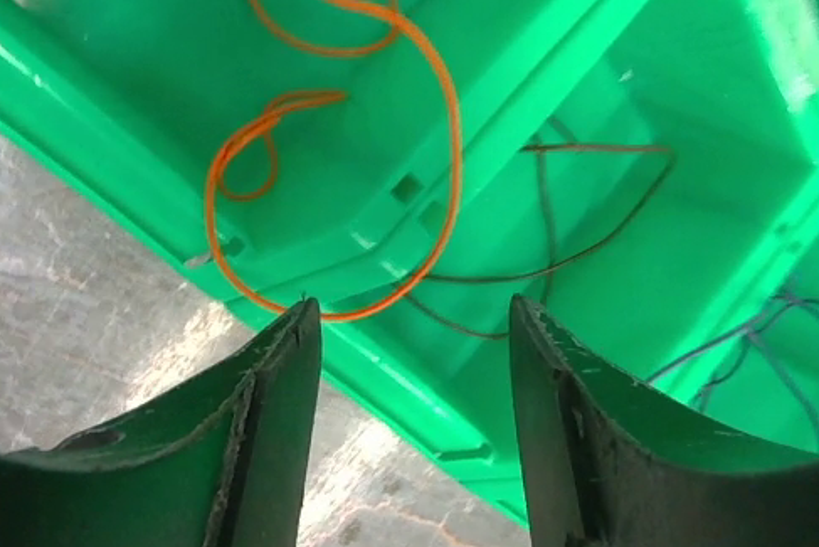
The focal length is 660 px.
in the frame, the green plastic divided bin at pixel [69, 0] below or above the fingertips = above
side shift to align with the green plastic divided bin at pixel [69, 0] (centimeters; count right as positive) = -9.5
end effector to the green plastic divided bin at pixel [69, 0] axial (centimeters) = 8.4
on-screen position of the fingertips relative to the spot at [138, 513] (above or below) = above
